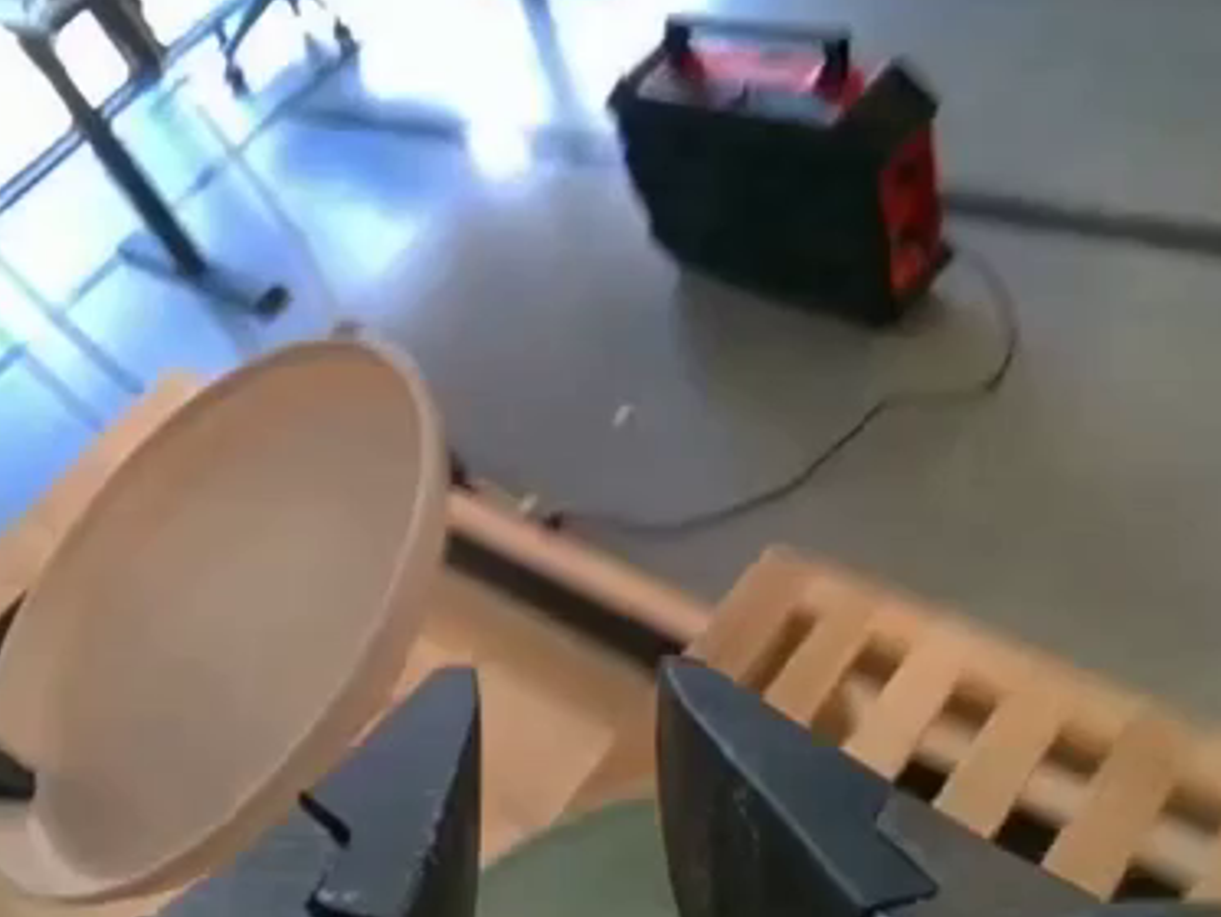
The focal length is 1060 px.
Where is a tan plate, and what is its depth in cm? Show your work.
Location: (224, 607)
Endpoints: (20, 882), (414, 376)
Span in the image = sqrt((414 - 20)**2 + (882 - 376)**2) = 641 px
Actual span ~ 18.3 cm
Depth = focal length * actual span / span in the image = 1060 * 18.3 / 641 = 30.3 cm
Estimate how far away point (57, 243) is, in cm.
331.0
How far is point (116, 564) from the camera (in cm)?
37.4
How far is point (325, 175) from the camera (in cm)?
291.6
